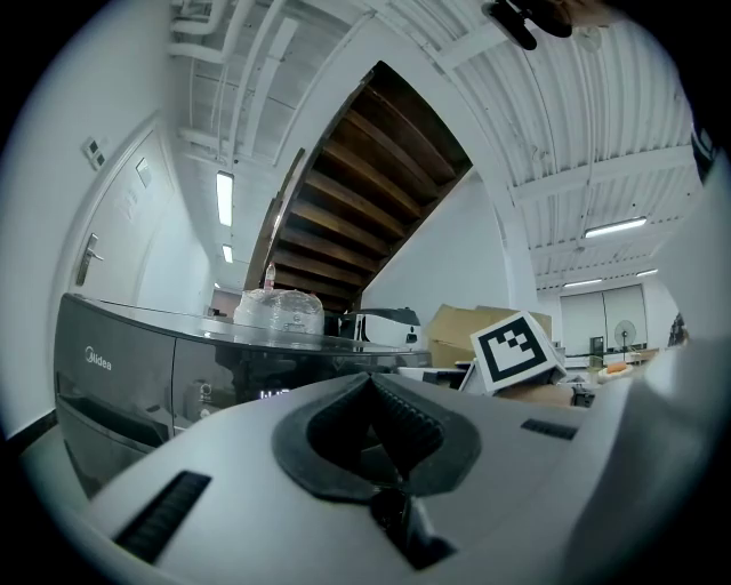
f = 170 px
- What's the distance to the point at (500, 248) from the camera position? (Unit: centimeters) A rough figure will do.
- 116 centimeters
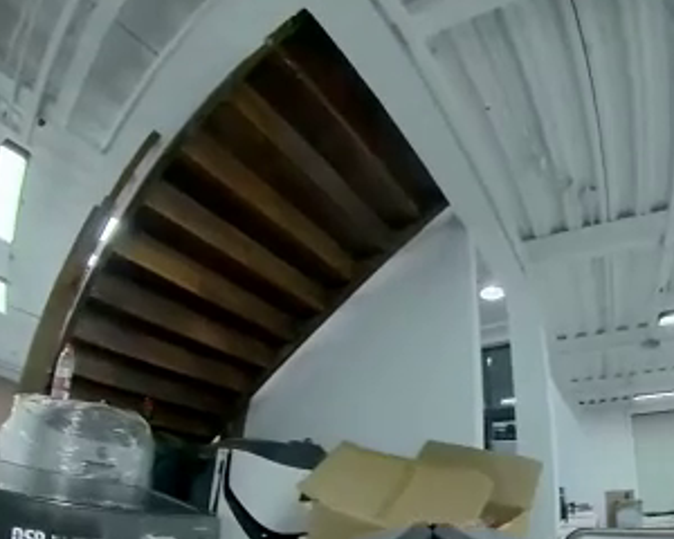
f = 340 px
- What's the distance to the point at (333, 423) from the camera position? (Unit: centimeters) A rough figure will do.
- 181 centimeters
